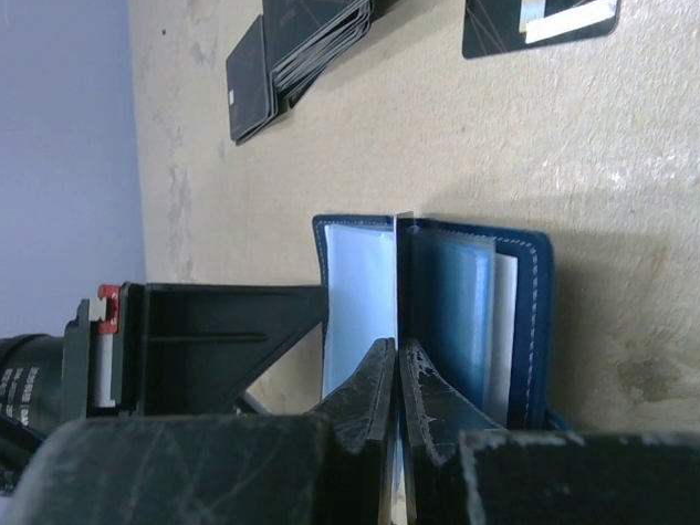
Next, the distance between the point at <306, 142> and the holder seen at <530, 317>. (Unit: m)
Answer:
0.170 m
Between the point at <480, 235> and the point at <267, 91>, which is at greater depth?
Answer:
The point at <267, 91>
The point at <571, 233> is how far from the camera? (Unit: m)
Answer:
0.128 m
